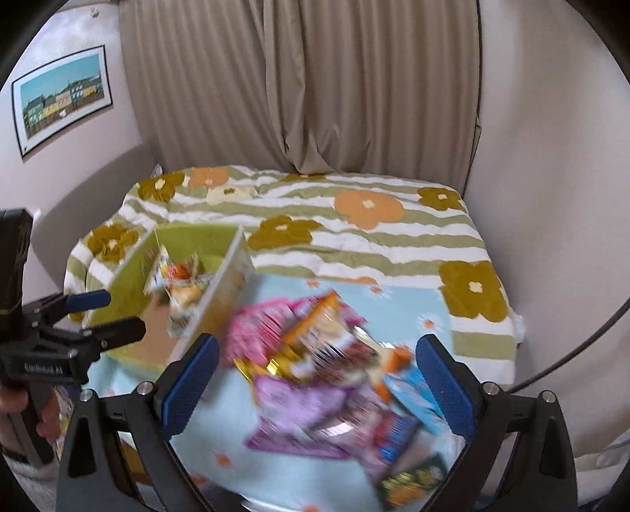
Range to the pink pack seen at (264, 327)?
~13.8 inches
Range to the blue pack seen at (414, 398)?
~10.2 inches
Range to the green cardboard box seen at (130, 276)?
~16.4 inches
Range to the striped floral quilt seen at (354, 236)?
~33.6 inches
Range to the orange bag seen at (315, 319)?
~12.7 inches
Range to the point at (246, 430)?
~11.3 inches
